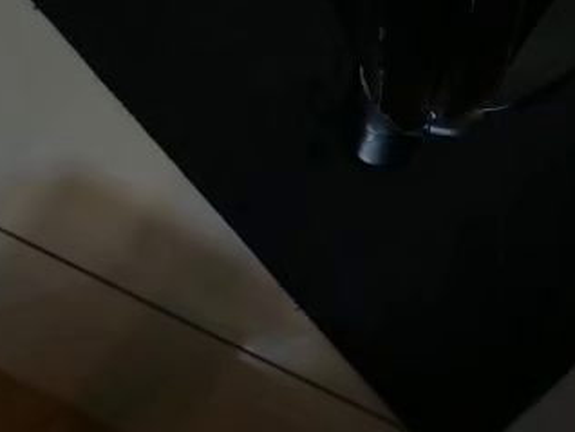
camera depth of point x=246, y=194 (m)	0.597
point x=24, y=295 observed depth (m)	0.604
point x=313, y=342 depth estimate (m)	0.592
